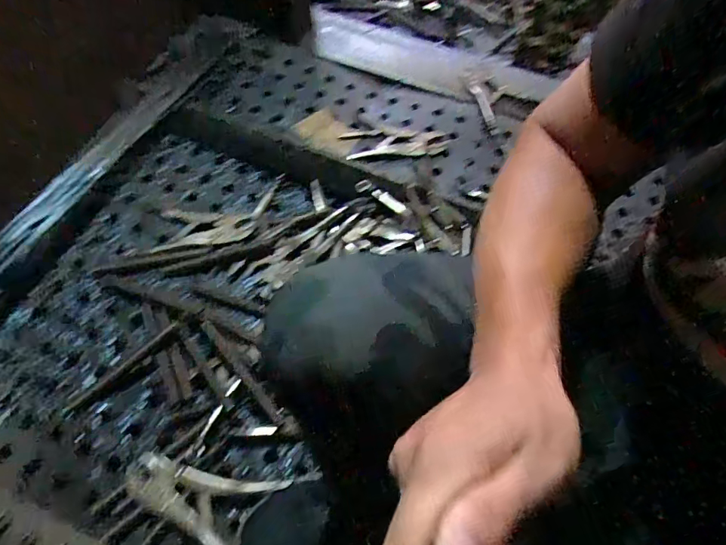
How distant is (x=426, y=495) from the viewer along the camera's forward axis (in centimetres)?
21.2

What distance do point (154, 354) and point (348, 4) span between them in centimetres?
141.1

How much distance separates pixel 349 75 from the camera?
113.1 centimetres

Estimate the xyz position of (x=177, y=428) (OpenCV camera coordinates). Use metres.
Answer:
(-0.271, 0.228, 0.730)

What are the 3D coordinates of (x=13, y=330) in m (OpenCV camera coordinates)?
(-0.563, 0.093, 0.804)

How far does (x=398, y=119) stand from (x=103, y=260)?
0.642 metres

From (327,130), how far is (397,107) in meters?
0.165

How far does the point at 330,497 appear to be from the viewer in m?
0.687

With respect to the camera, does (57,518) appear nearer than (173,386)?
Yes

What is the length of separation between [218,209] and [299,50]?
452 millimetres

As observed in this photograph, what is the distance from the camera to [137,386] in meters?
0.770

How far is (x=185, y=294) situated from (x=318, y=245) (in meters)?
0.238

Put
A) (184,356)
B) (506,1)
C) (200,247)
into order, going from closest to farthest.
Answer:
(184,356), (200,247), (506,1)

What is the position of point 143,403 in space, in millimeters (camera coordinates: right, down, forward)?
(-334, 199, 756)

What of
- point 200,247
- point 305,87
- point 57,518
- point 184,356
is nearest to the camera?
point 57,518

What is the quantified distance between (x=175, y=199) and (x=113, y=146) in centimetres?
19.3

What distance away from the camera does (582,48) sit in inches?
50.44

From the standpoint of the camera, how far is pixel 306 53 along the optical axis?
44.71 inches

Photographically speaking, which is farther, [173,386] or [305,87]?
[305,87]

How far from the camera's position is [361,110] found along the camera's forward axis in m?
1.071

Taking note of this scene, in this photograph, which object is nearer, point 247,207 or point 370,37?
point 247,207

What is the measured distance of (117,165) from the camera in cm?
93.3

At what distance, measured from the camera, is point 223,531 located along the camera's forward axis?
0.652m
